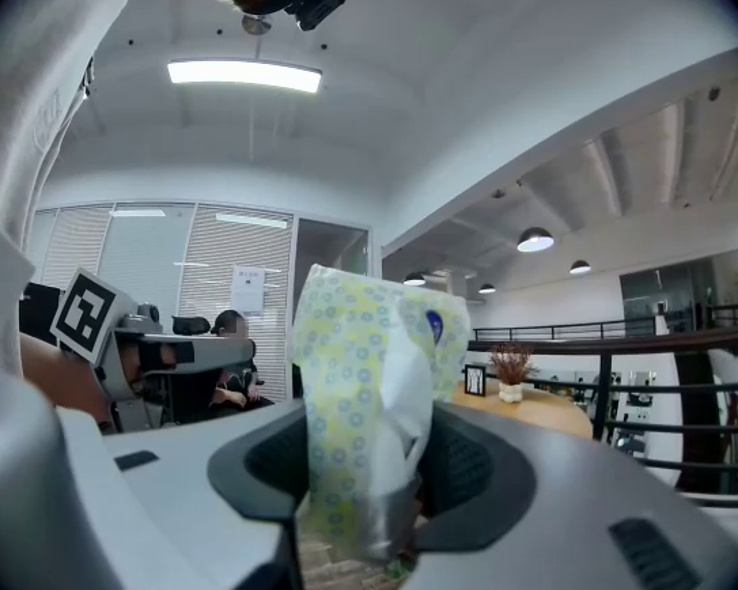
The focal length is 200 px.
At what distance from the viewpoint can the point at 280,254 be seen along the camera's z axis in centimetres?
190.4

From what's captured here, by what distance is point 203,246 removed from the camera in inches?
62.66

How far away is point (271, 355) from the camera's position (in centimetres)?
174.0

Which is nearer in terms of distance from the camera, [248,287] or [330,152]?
[248,287]

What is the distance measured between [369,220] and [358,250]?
1.272 feet

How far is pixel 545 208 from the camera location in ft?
10.080

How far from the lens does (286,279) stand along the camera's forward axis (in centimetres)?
190.1

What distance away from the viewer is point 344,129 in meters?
2.106

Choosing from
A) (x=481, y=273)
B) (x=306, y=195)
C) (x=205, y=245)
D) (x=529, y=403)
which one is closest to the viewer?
(x=529, y=403)

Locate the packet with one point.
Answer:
(355, 377)

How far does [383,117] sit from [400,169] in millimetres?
680

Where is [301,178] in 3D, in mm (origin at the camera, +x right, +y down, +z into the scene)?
(-763, -1315, 2078)

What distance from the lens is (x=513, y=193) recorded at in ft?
9.511

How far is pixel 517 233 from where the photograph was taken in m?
4.027

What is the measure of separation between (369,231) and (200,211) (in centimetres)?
181.3

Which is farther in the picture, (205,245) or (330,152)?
(330,152)

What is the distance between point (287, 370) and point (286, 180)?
1997mm

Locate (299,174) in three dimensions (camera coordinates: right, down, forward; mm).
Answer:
(-784, -1371, 2078)
